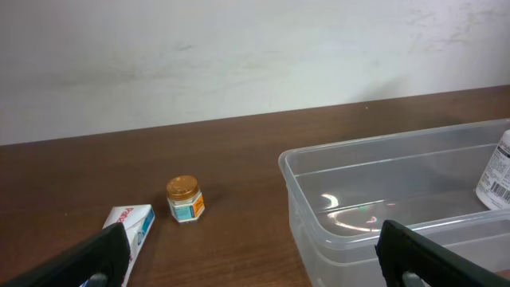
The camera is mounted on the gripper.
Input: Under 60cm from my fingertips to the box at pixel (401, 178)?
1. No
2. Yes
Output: 2. Yes
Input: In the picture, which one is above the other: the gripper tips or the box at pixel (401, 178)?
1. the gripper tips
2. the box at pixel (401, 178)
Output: 2. the box at pixel (401, 178)
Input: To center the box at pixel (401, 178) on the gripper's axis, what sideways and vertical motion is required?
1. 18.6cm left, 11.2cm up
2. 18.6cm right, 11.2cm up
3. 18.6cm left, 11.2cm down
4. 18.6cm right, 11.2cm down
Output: 4. 18.6cm right, 11.2cm down
